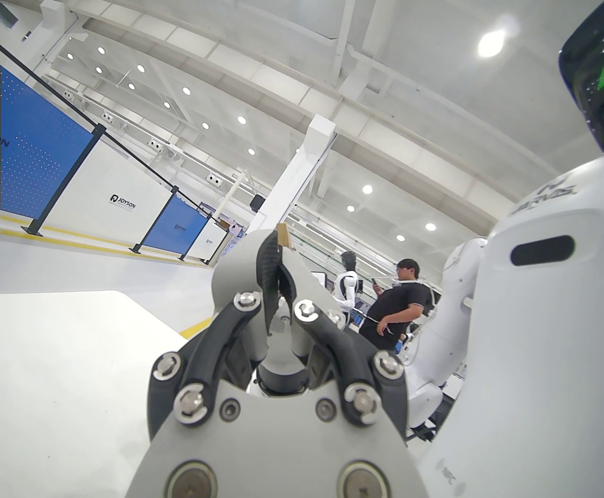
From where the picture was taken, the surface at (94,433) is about 0.28 m away.
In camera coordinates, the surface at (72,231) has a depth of 2.43 m.
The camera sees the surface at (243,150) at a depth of 7.48 m.
